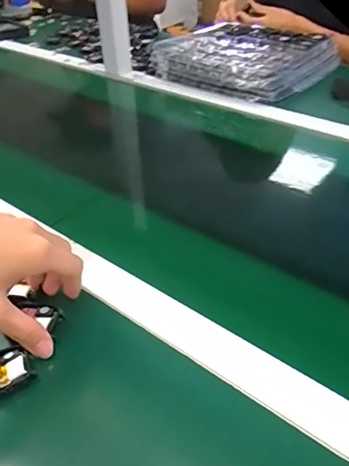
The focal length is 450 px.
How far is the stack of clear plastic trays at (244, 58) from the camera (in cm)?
88.9
